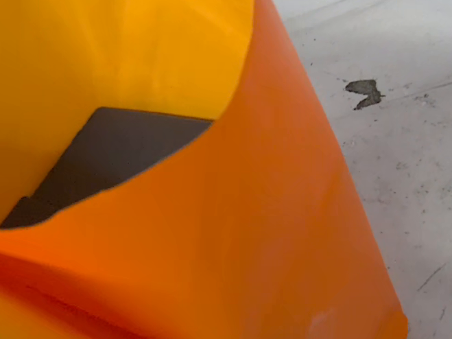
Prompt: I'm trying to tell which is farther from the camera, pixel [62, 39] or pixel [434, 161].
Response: pixel [434, 161]

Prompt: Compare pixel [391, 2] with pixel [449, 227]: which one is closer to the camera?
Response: pixel [449, 227]

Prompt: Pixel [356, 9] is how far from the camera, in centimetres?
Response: 38.5 cm

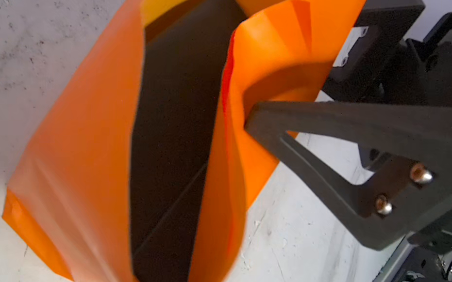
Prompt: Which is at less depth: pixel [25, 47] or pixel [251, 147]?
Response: pixel [251, 147]

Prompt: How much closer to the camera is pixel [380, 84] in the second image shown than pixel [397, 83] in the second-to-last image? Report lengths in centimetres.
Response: 10.3 cm

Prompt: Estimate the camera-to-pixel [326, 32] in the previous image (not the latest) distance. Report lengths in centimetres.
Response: 38.7 cm

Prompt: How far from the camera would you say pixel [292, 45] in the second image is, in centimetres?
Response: 15.8 cm

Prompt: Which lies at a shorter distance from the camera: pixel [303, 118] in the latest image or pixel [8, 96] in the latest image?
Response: pixel [303, 118] in the latest image

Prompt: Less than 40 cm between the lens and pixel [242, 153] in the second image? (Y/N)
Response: Y

